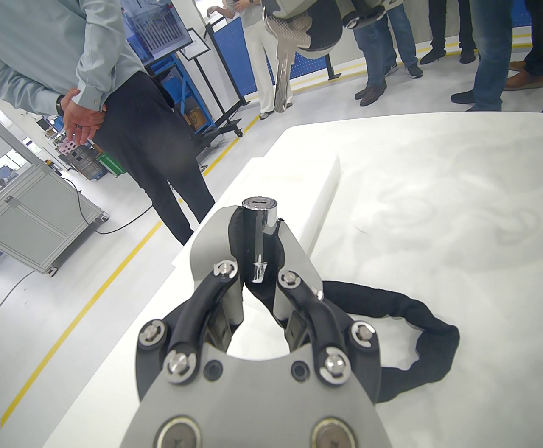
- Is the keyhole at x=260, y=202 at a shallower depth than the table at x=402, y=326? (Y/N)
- Y.
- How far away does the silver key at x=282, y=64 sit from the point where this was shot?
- Somewhere near 4.4 in.
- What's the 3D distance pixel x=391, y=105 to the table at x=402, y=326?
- Looks like 80.4 in.
